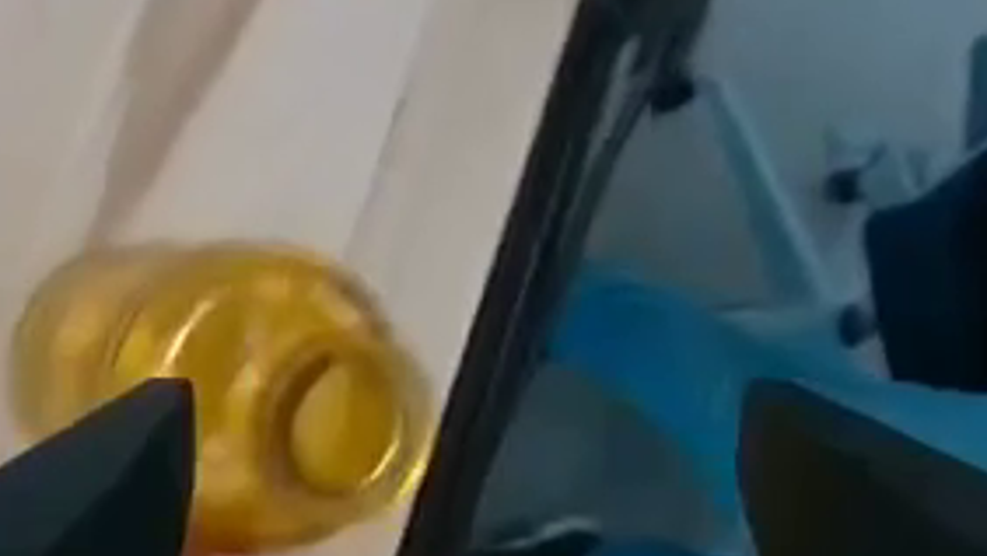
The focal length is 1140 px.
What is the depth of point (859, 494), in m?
0.08
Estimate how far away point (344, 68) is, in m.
0.34
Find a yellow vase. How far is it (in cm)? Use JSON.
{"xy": [236, 316], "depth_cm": 22.4}
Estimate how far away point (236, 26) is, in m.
0.33
